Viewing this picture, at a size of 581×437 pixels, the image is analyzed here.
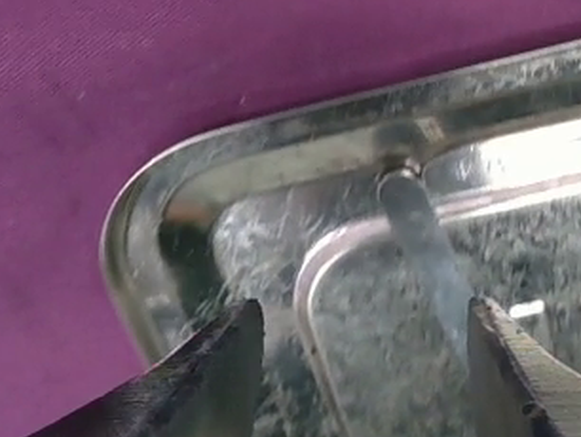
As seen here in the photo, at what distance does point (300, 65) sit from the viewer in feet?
0.523

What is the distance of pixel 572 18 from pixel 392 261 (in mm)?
72

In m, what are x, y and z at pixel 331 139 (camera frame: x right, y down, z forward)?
(0.009, -0.018, 0.166)

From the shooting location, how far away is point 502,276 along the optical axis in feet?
0.598

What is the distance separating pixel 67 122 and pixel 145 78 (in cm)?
2.1

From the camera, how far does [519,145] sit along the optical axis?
165 mm

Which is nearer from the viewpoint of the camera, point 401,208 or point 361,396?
point 401,208

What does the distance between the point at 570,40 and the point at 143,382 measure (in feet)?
0.363

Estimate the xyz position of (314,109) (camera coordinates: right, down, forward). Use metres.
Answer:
(0.005, -0.024, 0.162)

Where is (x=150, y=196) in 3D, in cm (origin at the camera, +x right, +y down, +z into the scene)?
(-3.1, -0.5, 17.5)

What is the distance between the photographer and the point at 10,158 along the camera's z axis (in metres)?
0.175

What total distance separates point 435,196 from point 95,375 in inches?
3.98

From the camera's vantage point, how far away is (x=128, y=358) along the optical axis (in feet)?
0.661

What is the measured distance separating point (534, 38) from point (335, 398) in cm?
10.9

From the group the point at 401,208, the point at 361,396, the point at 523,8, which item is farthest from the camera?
the point at 361,396

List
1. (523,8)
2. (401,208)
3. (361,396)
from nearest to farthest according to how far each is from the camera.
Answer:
(523,8)
(401,208)
(361,396)

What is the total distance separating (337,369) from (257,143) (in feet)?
0.224

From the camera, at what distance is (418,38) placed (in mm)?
155

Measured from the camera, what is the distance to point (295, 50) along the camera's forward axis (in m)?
0.158

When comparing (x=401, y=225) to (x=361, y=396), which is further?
(x=361, y=396)

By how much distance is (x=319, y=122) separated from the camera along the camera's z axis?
6.43 inches

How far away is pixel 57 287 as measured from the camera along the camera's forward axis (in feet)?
0.628

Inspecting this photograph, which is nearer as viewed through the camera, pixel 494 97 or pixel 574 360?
pixel 494 97
